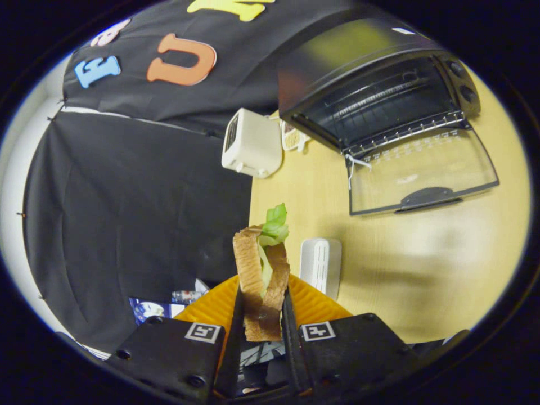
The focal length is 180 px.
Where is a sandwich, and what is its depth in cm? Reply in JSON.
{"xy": [267, 280], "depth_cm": 10.9}
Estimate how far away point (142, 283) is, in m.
0.752
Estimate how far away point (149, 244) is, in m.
0.796
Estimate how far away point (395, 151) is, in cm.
25.8
